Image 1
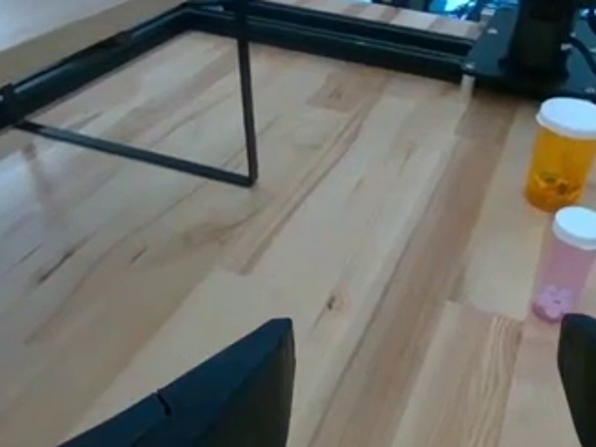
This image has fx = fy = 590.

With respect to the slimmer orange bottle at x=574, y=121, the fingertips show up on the left side of the frame.
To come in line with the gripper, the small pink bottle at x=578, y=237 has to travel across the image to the left.
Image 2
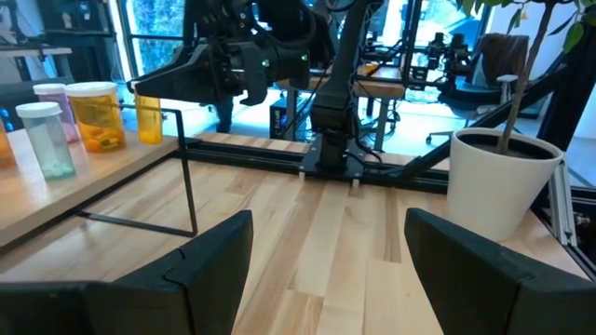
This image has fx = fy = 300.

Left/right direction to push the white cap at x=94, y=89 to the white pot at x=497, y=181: right.
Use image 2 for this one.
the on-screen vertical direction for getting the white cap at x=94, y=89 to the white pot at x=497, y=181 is down
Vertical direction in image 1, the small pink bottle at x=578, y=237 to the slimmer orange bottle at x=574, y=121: up.
